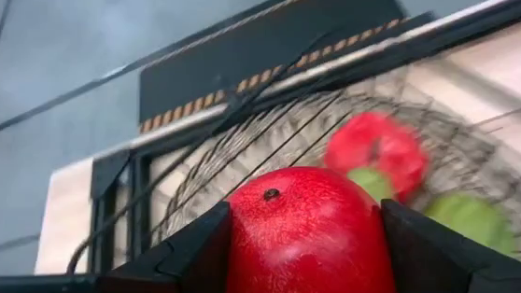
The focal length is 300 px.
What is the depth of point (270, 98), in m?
0.371
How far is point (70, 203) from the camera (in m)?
0.422
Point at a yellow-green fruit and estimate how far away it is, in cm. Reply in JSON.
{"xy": [463, 212], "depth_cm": 17.9}
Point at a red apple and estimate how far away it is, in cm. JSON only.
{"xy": [310, 271], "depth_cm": 8.3}
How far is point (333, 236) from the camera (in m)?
0.087
